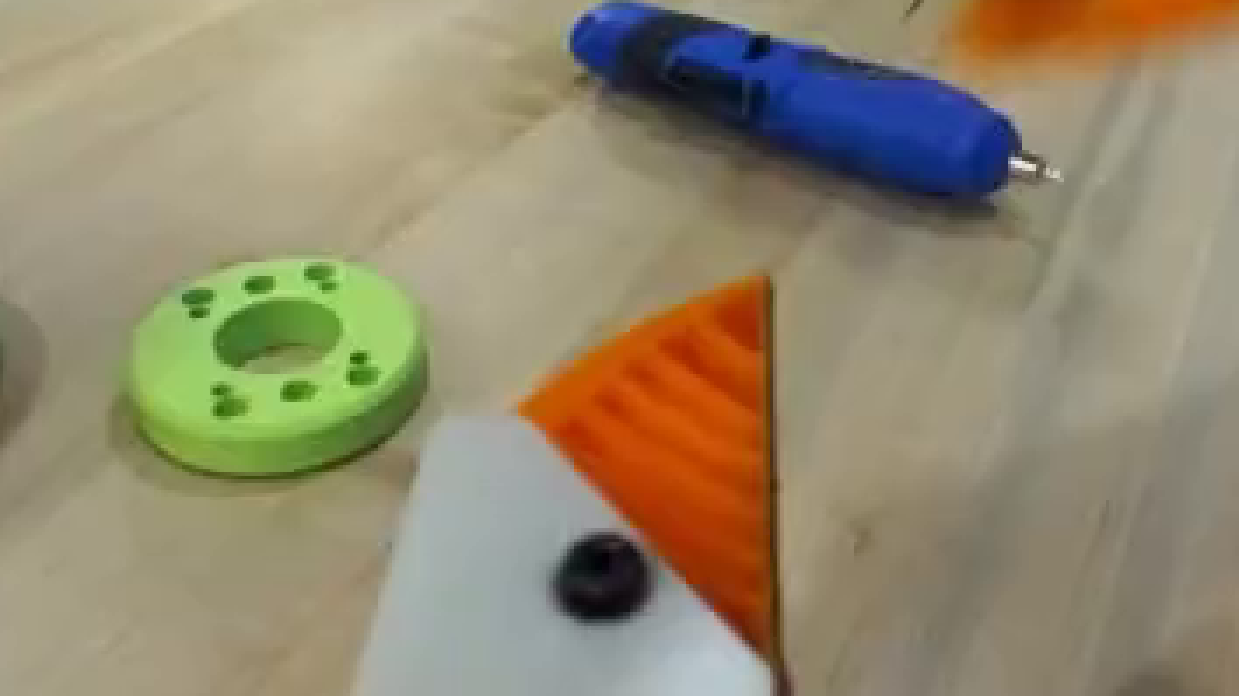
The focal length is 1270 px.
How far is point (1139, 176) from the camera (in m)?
0.557
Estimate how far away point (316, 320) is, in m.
0.416
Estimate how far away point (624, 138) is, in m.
0.553
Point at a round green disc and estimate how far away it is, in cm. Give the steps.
Pixel: (274, 379)
Edges: (131, 367), (425, 367)
Apparent span = 425 - 131 = 294 px
Actual span: about 8.6 cm
Depth = focal length * actual span / apparent span = 1270 * 8.6 / 294 = 37.1 cm
